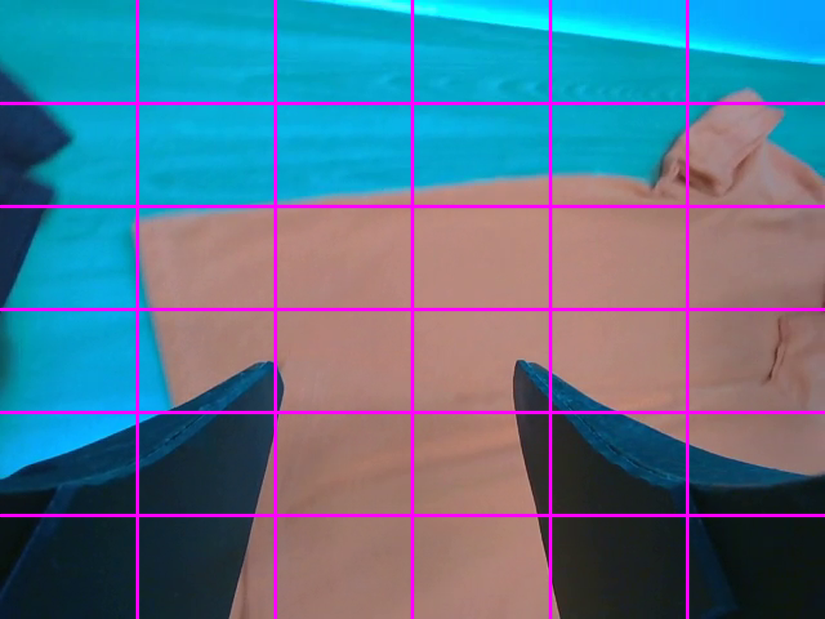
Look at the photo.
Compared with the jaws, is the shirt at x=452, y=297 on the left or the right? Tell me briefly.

That's right.

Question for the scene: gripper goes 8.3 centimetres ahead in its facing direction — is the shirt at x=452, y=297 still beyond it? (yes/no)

Yes.

